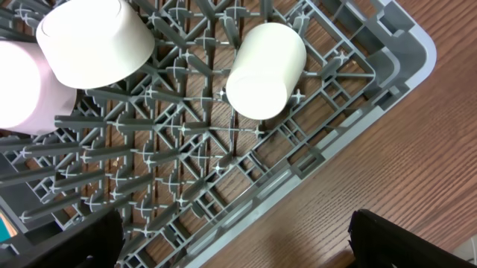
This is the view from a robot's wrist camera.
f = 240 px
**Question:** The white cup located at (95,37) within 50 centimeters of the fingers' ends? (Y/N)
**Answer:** Y.

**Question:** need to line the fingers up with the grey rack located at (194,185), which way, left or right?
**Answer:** Easy: left.

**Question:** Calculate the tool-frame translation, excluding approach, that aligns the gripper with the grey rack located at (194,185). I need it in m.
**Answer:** To line the gripper up with the grey rack located at (194,185) in its own frame, it should move 0.051 meters to the left and 0.109 meters down.

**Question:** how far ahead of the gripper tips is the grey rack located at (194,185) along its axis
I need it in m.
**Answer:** The grey rack located at (194,185) is 0.168 meters ahead.

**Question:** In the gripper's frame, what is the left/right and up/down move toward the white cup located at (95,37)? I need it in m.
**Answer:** The alignment correction needed for the white cup located at (95,37) in gripper coordinates is 0.142 meters to the left and 0.059 meters up.

